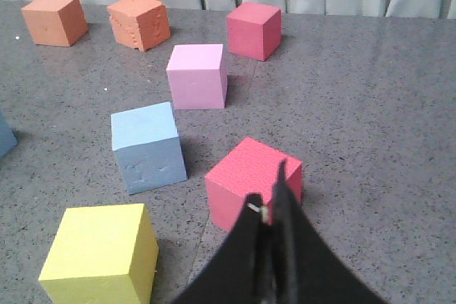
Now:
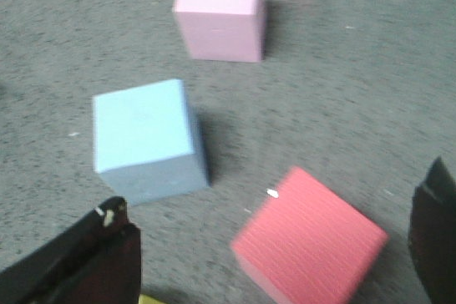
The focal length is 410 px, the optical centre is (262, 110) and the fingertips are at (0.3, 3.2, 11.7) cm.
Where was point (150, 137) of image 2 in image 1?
[149, 130]
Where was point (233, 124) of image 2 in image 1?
[204, 143]
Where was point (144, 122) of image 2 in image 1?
[146, 123]
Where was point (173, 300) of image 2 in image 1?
[161, 245]
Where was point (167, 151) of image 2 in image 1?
[162, 137]
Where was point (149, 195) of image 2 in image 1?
[143, 183]
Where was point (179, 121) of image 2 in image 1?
[169, 121]
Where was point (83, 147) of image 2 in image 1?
[93, 164]
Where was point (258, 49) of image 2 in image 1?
[223, 99]
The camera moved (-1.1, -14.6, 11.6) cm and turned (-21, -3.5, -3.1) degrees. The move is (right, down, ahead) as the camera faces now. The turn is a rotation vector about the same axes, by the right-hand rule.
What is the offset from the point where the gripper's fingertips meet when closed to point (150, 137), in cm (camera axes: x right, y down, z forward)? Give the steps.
Match in image 1: (149, 130)
Lens distortion: small
Without the rotation = (149, 130) rotated by (21, 3.5, 3.1) degrees = (174, -30)
Shift in y = -30 − 137 = -167 px
Pixels from centre = -30 − 110 = -140 px
Depth = (focal length × move down − pixels from centre × move ahead) / shift = (410 × (-14.6) − (-140) × 11.6) / (-167) = (-5986 − (-1624)) / (-167) = -4362 / (-167) = 26.1 cm
Right of the camera = (x − centre x) × depth / focal length = (150 − 262) × 26.1 / 410 = -7.1 cm
Down from the camera = (y − centre y) × depth / focal length = (137 − 110) × 26.1 / 410 = 1.7 cm
Offset = (right, down, depth) − fingertips = (-7.1, 1.7, 26.1) − (0.3, 3.2, 11.7) = (-7.4, -1.5, 14.4) cm
Between the fingers? no
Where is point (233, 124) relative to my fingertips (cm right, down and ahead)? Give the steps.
Match in image 1: (204, 143)
Lens distortion: small
Without the rotation = (204, 143) rotated by (21, 3.5, 3.1) degrees = (230, -13)
Shift in y = -13 − 124 = -137 px
Pixels from centre = -13 − 110 = -123 px
Depth = (focal length × move down − pixels from centre × move ahead) / shift = (410 × (-14.6) − (-123) × 11.6) / (-137) = (-5986 − (-1426.8)) / (-137) = -4559.2 / (-137) = 33.3 cm
Right of the camera = (x − centre x) × depth / focal length = (233 − 262) × 33.3 / 410 = -2.4 cm
Down from the camera = (y − centre y) × depth / focal length = (124 − 110) × 33.3 / 410 = 1.1 cm
Offset = (right, down, depth) − fingertips = (-2.4, 1.1, 33.3) − (0.3, 3.2, 11.7) = (-2.7, -2.1, 21.6) cm
Between the fingers? no
